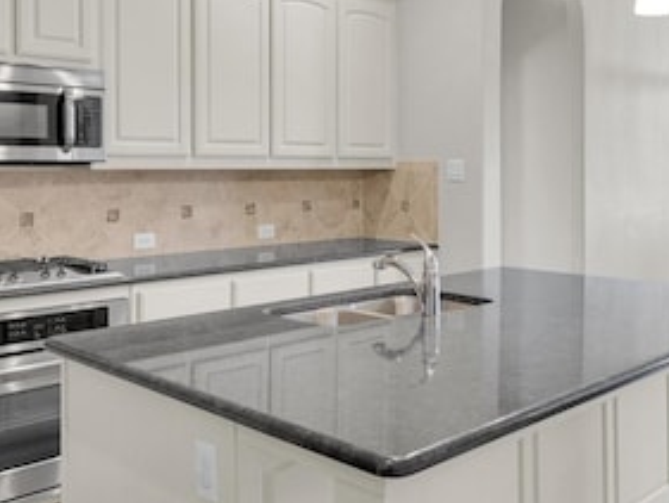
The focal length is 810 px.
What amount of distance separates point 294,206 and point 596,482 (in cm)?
249

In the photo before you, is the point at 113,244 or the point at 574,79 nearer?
the point at 113,244

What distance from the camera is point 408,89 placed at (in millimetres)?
4625

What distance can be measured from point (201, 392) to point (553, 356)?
2.55 ft

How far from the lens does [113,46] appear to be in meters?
3.50

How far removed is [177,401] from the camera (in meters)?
1.71

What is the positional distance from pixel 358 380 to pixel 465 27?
3.06 m

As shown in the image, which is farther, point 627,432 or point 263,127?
point 263,127

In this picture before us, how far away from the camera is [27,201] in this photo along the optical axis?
3604mm

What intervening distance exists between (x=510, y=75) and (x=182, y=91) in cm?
264

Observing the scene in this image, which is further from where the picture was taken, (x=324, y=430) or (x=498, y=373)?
(x=498, y=373)

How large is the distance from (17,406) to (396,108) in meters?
2.62

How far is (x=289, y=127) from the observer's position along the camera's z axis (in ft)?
13.8

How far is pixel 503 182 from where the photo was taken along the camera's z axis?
5592mm

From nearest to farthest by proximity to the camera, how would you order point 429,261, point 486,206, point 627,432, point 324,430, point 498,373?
point 324,430 → point 498,373 → point 429,261 → point 627,432 → point 486,206

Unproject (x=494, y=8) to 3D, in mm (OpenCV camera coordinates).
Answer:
(872, -1327, 4277)

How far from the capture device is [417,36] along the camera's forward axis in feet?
14.8

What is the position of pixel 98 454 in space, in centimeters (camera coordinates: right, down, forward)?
(-55, 47, 200)

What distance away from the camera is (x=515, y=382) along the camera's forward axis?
64.1 inches

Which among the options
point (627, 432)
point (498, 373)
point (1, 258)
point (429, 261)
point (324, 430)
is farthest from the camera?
point (1, 258)

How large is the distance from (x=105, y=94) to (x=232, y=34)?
0.76 metres

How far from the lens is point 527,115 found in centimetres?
544

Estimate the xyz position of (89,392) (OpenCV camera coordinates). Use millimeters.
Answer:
(-582, 329, 2010)
